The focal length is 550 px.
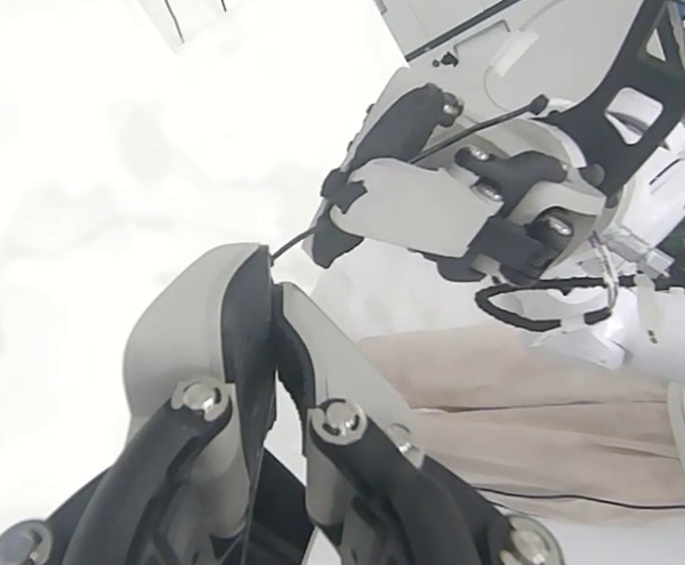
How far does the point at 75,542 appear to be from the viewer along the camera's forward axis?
6.7cm

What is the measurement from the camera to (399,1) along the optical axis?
117.1 cm

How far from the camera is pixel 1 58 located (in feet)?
0.931

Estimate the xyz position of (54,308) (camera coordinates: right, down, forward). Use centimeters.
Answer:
(-17.1, 1.6, 28.3)

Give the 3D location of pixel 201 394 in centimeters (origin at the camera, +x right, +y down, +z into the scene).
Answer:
(-2.5, 2.0, 8.8)

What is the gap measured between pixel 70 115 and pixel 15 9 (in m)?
0.070

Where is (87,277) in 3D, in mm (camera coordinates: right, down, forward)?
(-161, -2, 303)

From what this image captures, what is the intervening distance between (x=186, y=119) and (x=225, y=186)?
0.060 metres

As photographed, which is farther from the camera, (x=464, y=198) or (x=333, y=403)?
(x=464, y=198)

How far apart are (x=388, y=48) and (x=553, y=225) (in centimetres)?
52.3

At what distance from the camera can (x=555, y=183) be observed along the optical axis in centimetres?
21.0

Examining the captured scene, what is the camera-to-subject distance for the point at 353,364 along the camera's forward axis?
4.12 inches

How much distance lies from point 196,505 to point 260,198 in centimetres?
37.2

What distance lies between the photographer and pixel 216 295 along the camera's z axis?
106 millimetres

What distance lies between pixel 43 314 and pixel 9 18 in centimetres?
18.6

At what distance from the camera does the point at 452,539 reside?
0.236 ft

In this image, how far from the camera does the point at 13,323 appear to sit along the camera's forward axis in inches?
10.36

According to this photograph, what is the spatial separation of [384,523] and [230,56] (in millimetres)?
444

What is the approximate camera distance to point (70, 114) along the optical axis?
313 mm
